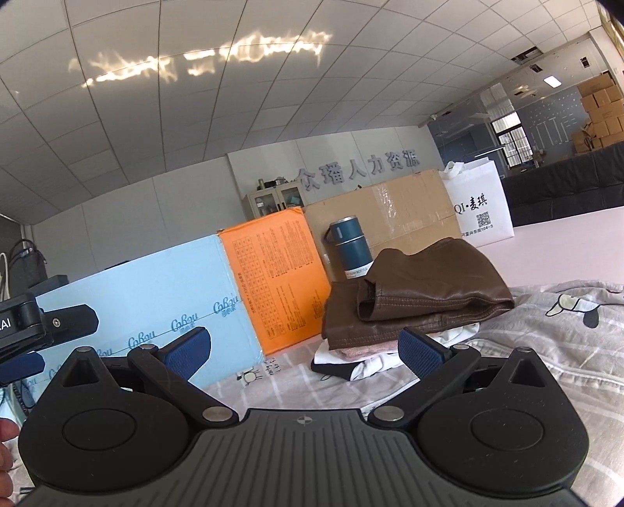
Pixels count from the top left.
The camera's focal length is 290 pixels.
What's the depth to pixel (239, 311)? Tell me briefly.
Maybe 0.54 m.

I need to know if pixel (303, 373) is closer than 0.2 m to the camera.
no

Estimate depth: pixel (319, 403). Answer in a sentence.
It's about 0.32 m away.

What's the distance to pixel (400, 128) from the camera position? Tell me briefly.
Estimated at 5.35 m.

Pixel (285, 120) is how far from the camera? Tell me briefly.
3.65 m or so.

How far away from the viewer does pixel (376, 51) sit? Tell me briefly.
2.44 m or so.

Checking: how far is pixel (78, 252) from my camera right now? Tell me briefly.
3.19 m or so.

